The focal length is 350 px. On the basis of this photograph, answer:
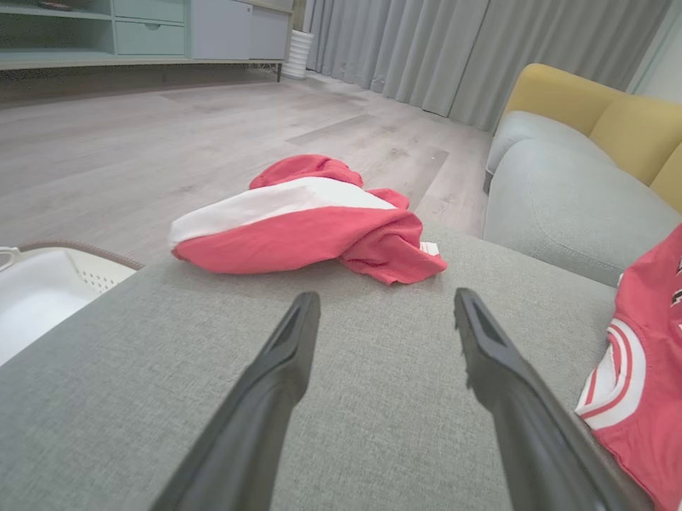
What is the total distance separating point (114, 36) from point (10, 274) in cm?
149.0

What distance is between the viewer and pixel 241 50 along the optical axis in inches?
91.79

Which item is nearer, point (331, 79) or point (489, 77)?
point (489, 77)

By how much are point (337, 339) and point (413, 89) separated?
12.384 feet

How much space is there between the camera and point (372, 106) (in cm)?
299.8

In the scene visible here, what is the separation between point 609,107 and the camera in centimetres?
214.4

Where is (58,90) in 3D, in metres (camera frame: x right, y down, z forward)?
(-1.263, -0.741, 1.687)

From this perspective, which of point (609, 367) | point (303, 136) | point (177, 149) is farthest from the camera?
point (303, 136)

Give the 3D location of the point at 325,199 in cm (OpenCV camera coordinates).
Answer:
(-1.2, -4.6, 29.4)

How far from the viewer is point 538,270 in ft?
1.315

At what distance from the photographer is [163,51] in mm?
1857

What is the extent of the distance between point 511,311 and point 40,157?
1.434 meters

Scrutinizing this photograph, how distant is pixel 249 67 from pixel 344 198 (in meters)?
3.318

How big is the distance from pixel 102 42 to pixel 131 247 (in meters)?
1.289

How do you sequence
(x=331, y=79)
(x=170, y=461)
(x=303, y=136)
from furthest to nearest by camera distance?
(x=331, y=79) → (x=303, y=136) → (x=170, y=461)

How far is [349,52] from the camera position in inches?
141.75

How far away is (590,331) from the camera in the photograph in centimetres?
30.2

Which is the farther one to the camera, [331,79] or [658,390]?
[331,79]

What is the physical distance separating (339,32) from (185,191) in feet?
10.440

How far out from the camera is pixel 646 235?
0.639m

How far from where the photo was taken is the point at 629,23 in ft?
8.613

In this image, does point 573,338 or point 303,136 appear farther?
point 303,136

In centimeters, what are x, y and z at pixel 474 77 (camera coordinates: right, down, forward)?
(128.3, -172.3, 325.6)
